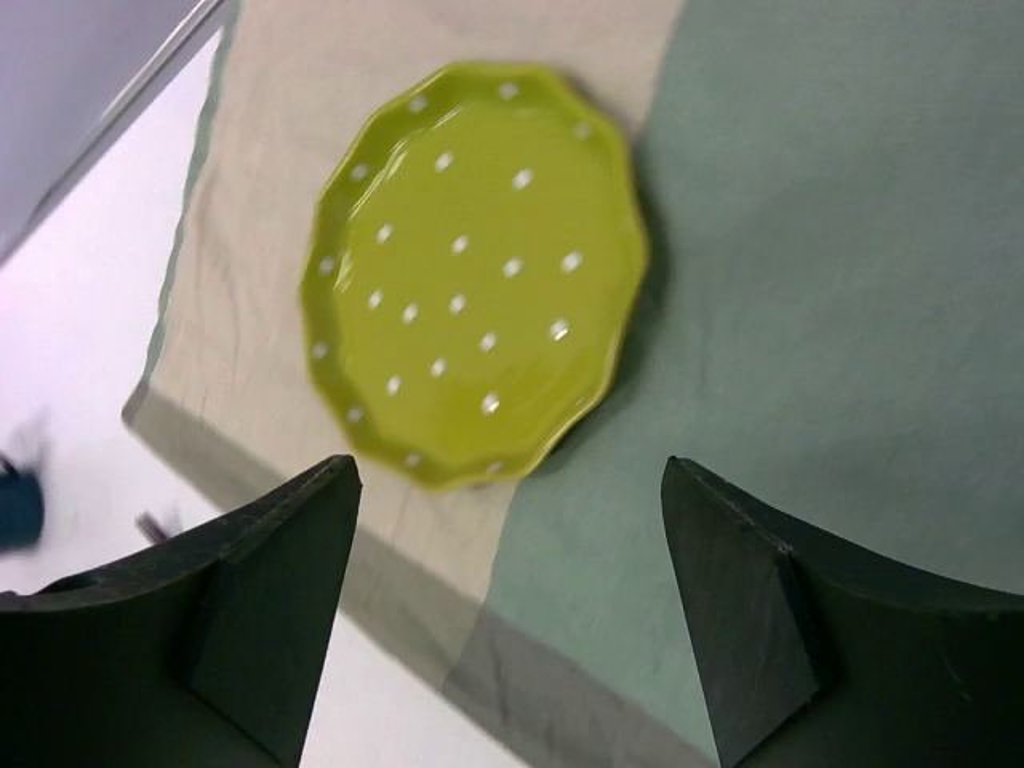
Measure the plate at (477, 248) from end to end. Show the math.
Physical size ≈ 18.9 cm
Opposite edges: (409, 474), (534, 64)
Size in pixels = √((534 − 409)² + (474 − 64)²) = 429 px
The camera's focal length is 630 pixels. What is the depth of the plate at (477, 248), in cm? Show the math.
Distance from the camera = focal length × physical size ÷ size in pixels = 630 × 18.9 ÷ 429 = 27.8 cm
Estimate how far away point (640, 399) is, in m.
0.25
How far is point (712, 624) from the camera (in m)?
0.11
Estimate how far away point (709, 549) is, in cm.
11.1
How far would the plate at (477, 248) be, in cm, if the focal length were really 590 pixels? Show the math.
Distance from the camera = focal length × physical size ÷ size in pixels = 590 × 18.9 ÷ 429 = 26.0 cm
